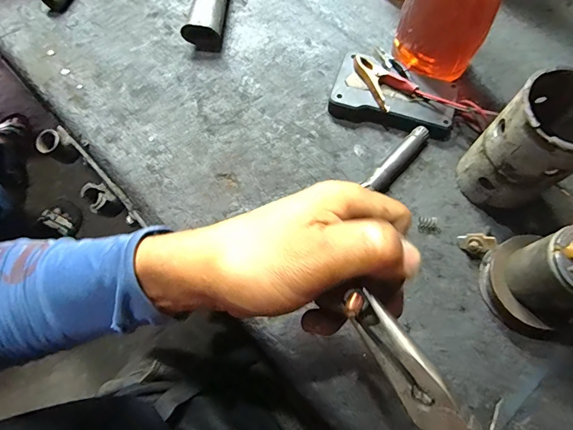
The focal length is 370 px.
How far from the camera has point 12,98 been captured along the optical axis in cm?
147.2

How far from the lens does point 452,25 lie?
1.038 feet

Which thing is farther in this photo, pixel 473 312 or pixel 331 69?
pixel 331 69

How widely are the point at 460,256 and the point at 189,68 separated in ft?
1.085

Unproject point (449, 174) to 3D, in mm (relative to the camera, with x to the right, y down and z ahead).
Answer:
(153, -38, 345)

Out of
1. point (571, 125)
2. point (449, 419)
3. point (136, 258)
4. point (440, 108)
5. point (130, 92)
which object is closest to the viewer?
point (449, 419)

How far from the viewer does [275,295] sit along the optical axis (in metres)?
0.171

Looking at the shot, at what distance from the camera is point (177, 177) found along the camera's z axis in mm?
346

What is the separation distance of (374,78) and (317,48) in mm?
91

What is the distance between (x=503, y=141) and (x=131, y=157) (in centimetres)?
31.8

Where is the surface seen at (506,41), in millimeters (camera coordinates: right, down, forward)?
(250, -197, 415)

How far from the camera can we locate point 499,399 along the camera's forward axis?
10.85 inches

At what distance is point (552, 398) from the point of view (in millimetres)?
275

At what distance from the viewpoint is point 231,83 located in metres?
0.390

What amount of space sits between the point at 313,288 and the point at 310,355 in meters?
0.142

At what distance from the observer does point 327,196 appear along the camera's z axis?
19.6 centimetres

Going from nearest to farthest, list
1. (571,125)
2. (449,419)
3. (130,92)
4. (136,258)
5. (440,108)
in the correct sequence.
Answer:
1. (449,419)
2. (136,258)
3. (571,125)
4. (440,108)
5. (130,92)

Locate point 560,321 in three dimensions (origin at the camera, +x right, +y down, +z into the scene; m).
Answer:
(0.203, 0.079, 0.273)

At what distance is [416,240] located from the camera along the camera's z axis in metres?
0.323

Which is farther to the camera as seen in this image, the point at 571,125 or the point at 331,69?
the point at 331,69

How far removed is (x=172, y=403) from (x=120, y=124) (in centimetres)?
30.5

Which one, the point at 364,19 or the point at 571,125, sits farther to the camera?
the point at 364,19

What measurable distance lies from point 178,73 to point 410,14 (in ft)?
0.788
